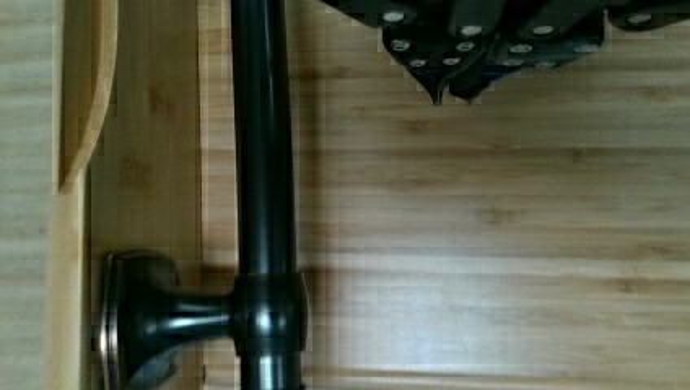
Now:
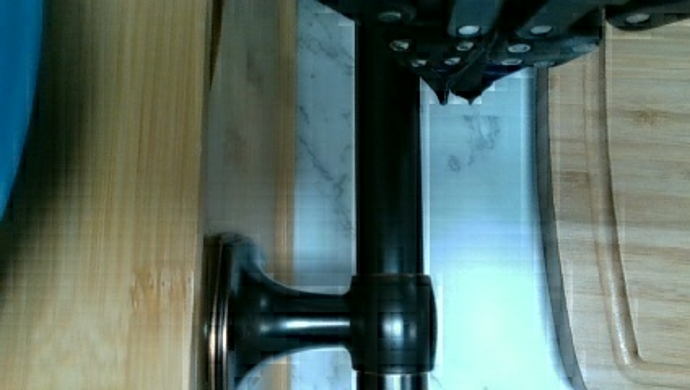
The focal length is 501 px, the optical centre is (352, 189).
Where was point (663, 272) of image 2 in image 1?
hidden
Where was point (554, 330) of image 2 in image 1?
hidden
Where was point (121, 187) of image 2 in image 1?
out of view
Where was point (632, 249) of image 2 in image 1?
hidden
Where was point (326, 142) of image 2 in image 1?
out of view
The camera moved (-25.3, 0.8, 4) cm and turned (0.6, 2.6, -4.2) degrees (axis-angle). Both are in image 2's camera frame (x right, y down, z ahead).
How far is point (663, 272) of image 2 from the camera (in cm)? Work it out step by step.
In image 1: hidden, so can't triangulate
Estimated depth: about 20.7 cm
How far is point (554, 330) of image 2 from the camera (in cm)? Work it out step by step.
In image 1: hidden, so can't triangulate
Estimated depth: about 20.5 cm
